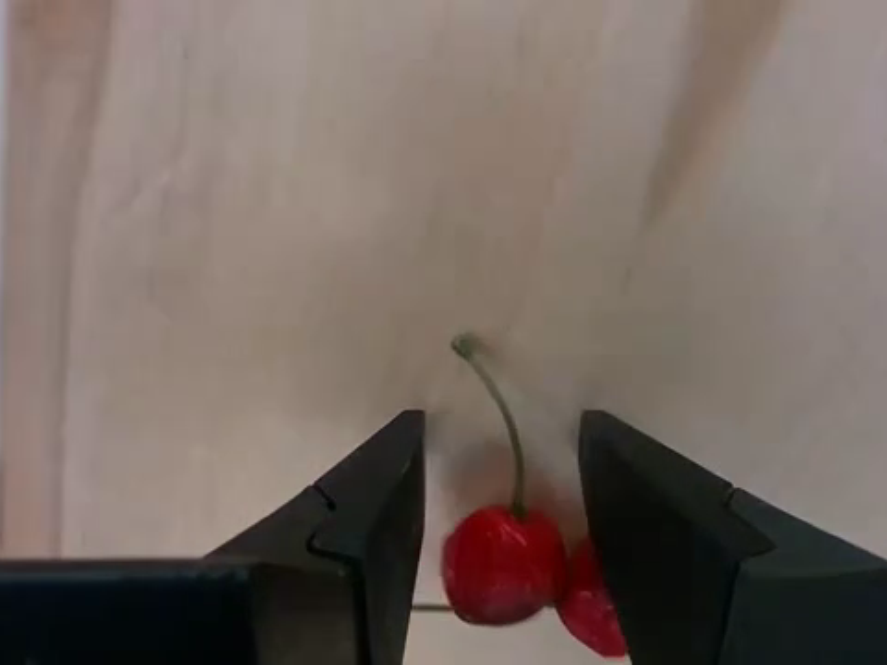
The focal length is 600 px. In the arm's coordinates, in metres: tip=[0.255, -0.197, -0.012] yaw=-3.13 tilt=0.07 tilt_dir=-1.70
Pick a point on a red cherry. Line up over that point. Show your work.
Red cherry: at (501, 547)
Going straight down, the gripper lands at: (512, 432)
Offset right in the image ≈ -0.003 m
Offset up in the image ≈ -0.014 m
Image right, in the arm's axes = (cos(yaw), sin(yaw)) = (cos(-3.13), sin(-3.13)) = (-1.000, -0.012)
Image up, in the arm's axes = (-sin(yaw), cos(yaw)) = (0.012, -1.000)
Move = offset right × image right + offset up × image up = -0.003 × (-1.000, -0.012) + (-0.014) × (0.012, -1.000) = (0.003, 0.014) m
Goal = tip + move = (0.255, -0.197) + (0.003, 0.014) = (0.258, -0.183) m
Length of the move = √(0.003² + 0.014²) = 0.014 m
Lined up to begin with (within 0.02 m)? 0.014 < 0.02, so yes
